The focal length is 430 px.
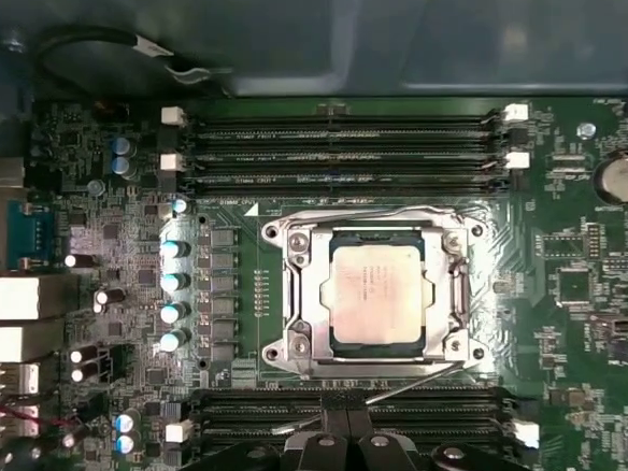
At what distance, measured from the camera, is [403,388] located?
0.190m

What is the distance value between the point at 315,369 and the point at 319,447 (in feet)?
0.288

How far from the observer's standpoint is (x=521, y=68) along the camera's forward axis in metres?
0.175

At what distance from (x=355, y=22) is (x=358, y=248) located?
3.52 inches

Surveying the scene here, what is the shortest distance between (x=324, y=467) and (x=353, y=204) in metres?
0.122

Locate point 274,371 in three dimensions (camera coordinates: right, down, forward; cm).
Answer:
(-1.8, 6.2, 19.3)

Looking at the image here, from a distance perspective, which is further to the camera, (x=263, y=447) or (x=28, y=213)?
(x=28, y=213)

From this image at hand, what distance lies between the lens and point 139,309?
0.641 feet

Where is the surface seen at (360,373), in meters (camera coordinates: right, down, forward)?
(0.021, 0.062, 0.191)

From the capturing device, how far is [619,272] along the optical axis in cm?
19.4

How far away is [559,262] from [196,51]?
181 millimetres

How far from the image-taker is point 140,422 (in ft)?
0.630

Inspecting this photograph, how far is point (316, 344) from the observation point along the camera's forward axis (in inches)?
7.39

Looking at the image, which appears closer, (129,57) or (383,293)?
(129,57)

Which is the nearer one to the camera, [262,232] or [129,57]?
[129,57]

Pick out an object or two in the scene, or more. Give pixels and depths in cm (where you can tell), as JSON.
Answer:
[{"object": "green motherboard", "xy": [579, 305], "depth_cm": 19.3}, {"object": "round coin battery", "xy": [621, 177], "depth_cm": 18.9}, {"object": "thin wire lever", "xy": [394, 390]}, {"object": "cpu", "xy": [376, 294], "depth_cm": 18.6}]

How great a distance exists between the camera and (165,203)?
198 mm

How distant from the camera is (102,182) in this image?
197mm
